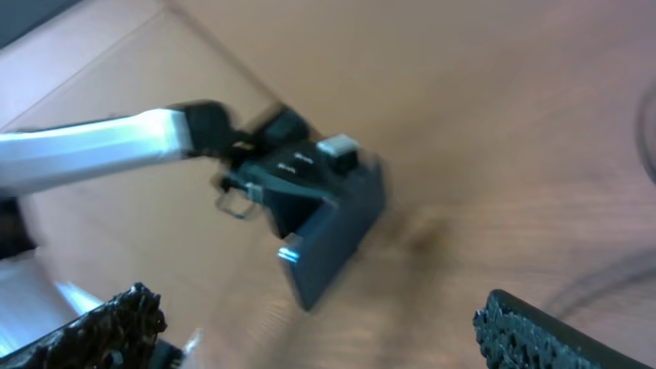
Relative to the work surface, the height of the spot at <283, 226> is 0.131 metres.
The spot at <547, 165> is 0.000 metres above the work surface.
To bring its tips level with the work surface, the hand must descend 0.185 metres.
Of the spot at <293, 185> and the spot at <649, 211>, the spot at <293, 185> is higher.
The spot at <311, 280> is 0.105 metres above the work surface.
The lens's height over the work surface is 0.234 metres.
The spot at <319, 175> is 0.150 metres above the work surface.
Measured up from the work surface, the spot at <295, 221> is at 0.120 metres.
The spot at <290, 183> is 0.167 metres above the work surface.
